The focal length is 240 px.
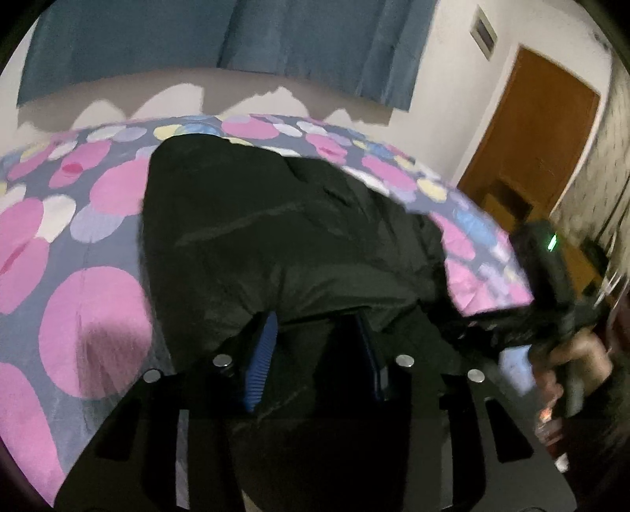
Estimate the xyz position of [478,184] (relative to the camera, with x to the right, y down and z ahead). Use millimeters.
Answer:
(1415, -608, 1694)

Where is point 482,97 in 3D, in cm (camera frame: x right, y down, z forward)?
(137.7, -129.2, 132.0)

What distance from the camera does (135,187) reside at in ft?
0.885

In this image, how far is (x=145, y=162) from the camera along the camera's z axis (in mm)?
313

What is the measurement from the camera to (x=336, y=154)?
1.839ft

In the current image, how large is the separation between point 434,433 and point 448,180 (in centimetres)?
233.9

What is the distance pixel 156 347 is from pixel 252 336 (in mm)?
122

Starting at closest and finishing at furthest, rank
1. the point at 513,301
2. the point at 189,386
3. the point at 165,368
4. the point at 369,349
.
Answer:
the point at 189,386 < the point at 369,349 < the point at 165,368 < the point at 513,301

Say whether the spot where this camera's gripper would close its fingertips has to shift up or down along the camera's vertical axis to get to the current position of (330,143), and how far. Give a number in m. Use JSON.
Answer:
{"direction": "up", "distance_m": 0.337}

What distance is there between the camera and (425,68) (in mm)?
898

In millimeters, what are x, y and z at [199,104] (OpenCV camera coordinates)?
(-359, -466, 582)

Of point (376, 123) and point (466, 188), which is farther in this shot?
point (466, 188)

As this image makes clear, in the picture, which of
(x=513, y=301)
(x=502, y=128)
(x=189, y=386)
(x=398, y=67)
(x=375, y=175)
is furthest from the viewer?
(x=502, y=128)

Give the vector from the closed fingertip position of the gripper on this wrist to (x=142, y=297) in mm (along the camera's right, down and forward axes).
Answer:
(-152, 3, 42)

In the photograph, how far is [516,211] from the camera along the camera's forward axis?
131.2 centimetres

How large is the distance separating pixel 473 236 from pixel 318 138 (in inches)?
18.52

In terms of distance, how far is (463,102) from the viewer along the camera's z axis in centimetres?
124.4

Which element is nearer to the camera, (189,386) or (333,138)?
(189,386)

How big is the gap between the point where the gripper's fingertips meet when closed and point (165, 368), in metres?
0.121

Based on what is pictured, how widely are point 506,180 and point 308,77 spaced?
1630mm

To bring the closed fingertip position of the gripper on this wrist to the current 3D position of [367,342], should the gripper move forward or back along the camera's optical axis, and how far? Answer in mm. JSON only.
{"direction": "back", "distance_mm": 42}

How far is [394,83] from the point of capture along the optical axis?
0.785 meters

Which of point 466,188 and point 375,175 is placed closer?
point 375,175

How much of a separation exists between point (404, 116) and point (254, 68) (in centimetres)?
90.9

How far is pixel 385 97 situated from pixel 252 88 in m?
0.534

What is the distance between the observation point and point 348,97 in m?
0.853

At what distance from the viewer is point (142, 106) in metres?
0.472
